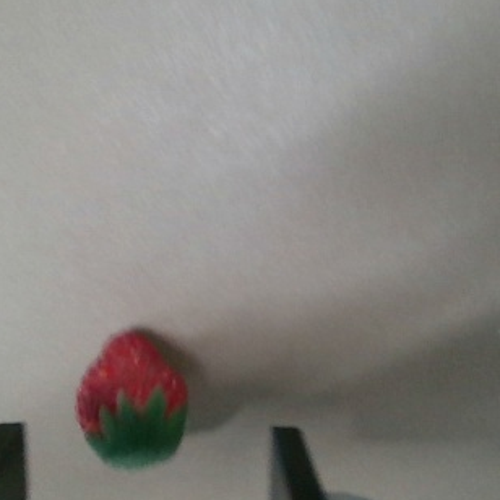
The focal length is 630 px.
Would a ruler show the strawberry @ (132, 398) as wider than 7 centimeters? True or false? false
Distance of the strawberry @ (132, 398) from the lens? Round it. 0.18 meters
